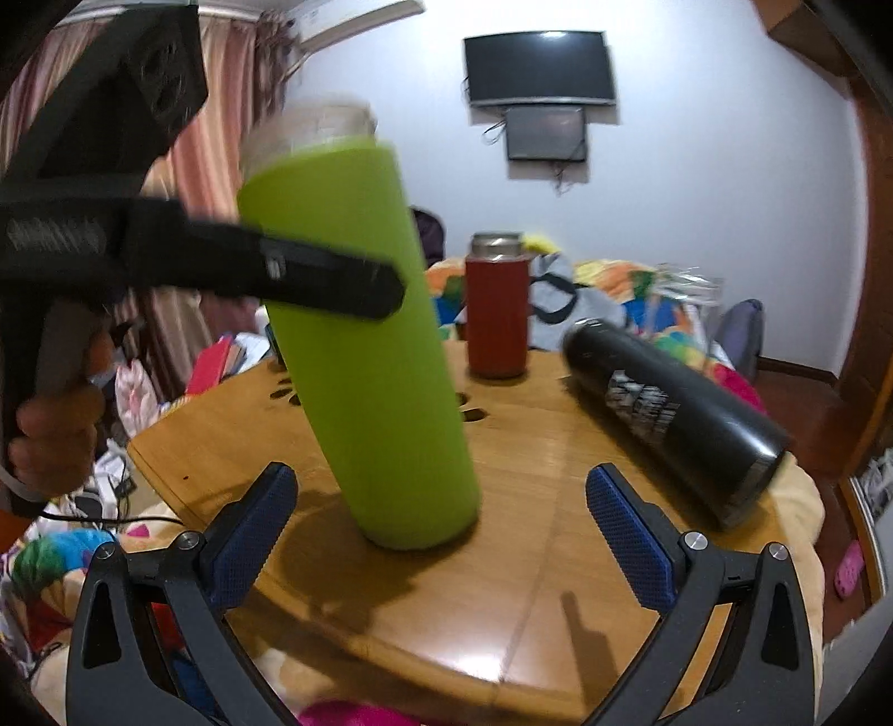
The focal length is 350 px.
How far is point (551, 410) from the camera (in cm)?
26.1
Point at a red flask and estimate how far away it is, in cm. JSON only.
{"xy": [497, 266], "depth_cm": 26.8}
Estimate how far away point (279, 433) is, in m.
0.25
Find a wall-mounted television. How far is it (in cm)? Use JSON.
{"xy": [537, 81], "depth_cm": 118.2}
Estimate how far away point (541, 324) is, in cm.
51.8
